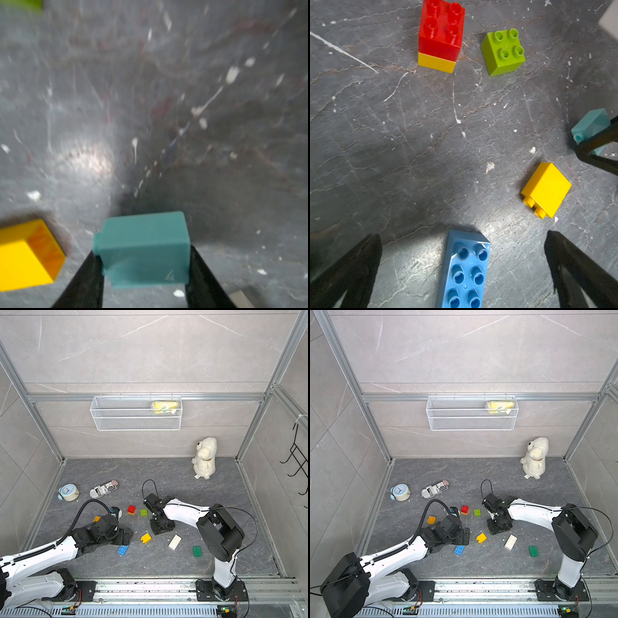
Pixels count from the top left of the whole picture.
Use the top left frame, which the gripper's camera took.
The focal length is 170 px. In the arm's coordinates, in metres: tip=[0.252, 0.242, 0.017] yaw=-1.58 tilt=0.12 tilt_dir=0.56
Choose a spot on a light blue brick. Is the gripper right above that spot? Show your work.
Light blue brick: at (144, 240)
Going straight down, the gripper lands at: (148, 252)
Error right in the image ≈ -0.001 m
Error up in the image ≈ 0.021 m
Image right, in the arm's axes = (cos(yaw), sin(yaw)) = (cos(-1.58), sin(-1.58)) = (-0.009, -1.000)
Image up, in the arm's axes = (-sin(yaw), cos(yaw)) = (1.000, -0.009)
Move = error right · image right + error up · image up = -0.001 · (-0.009, -1.000) + 0.021 · (1.000, -0.009) = (0.021, 0.001) m
Goal = tip + move = (0.252, 0.242) + (0.021, 0.001) = (0.273, 0.243) m
Distance to move = √(0.021² + 0.001²) = 0.021 m
Lined up (within 0.02 m)? 0.021 ≥ 0.02, so no
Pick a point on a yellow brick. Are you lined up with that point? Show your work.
Yellow brick: at (16, 253)
Going straight down, the gripper lands at: (148, 252)
Error right in the image ≈ -0.071 m
Error up in the image ≈ 0.000 m
Image right, in the arm's axes = (cos(yaw), sin(yaw)) = (cos(-1.58), sin(-1.58)) = (-0.009, -1.000)
Image up, in the arm's axes = (-sin(yaw), cos(yaw)) = (1.000, -0.009)
Move = error right · image right + error up · image up = -0.071 · (-0.009, -1.000) + 0.000 · (1.000, -0.009) = (0.001, 0.071) m
Goal = tip + move = (0.252, 0.242) + (0.001, 0.071) = (0.253, 0.313) m
Distance to move = √(0.001² + 0.071²) = 0.071 m
Lined up (within 0.02 m)? 0.071 ≥ 0.02, so no
